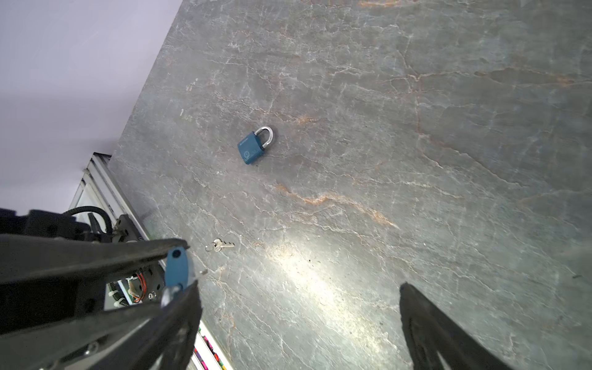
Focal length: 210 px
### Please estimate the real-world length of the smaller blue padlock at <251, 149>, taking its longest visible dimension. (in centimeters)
6.1

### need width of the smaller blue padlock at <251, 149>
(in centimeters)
3.7

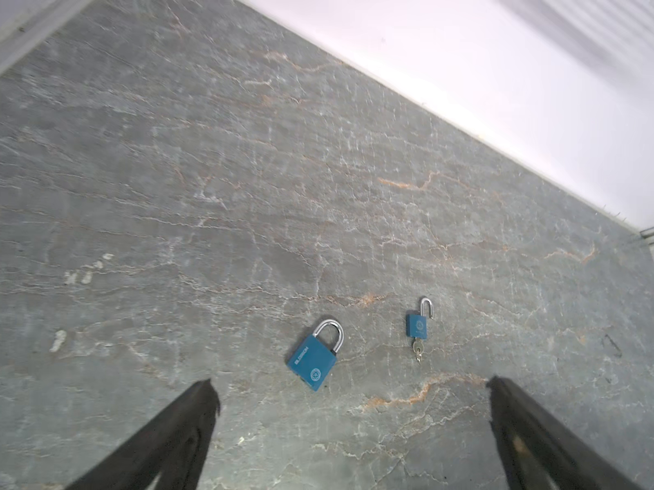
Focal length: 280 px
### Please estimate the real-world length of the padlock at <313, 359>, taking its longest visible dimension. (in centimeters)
6.2

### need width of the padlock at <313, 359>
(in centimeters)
3.7

